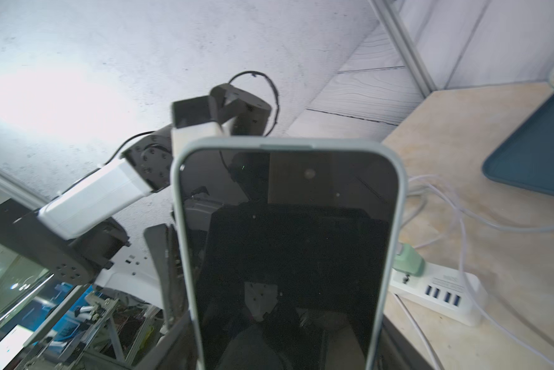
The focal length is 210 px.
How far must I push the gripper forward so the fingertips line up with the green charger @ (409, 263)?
14.9 centimeters

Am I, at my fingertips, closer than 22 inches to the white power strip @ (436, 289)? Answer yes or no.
yes

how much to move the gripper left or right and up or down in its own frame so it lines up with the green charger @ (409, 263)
right 16.2 centimeters, down 11.6 centimeters

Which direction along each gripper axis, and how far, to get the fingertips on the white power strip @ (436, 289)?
right 18.9 centimeters, down 13.4 centimeters, forward 12.6 centimeters

